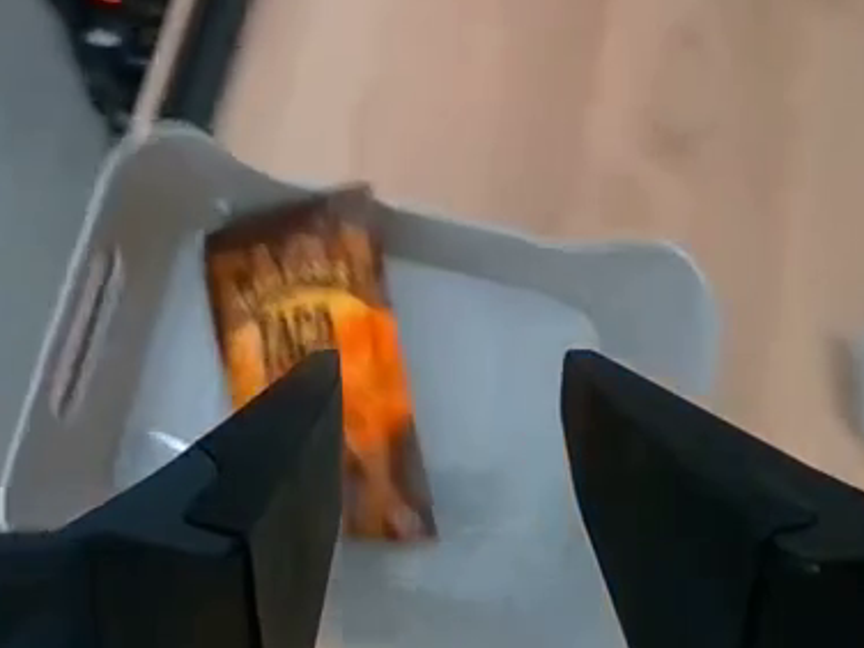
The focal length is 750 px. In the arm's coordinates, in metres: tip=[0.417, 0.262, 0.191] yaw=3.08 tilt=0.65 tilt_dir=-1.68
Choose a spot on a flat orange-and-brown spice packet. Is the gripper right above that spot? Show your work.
Flat orange-and-brown spice packet: pixel (368, 355)
Going straight down, the gripper lands at: (403, 450)
Gap right in the image ≈ -0.012 m
Gap up in the image ≈ 0.031 m
Image right, in the arm's axes = (cos(yaw), sin(yaw)) = (cos(3.08), sin(3.08)) = (-0.998, 0.062)
Image up, in the arm's axes = (-sin(yaw), cos(yaw)) = (-0.062, -0.998)
Move = gap right × image right + gap up × image up = -0.012 × (-0.998, 0.062) + 0.031 × (-0.062, -0.998) = (0.010, -0.032) m
Goal = tip + move = (0.417, 0.262) + (0.010, -0.032) = (0.427, 0.230) m
Length of the move = √(0.010² + (-0.032)²) = 0.034 m
Lined up (within 0.02 m)? 0.034 ≥ 0.02, so no
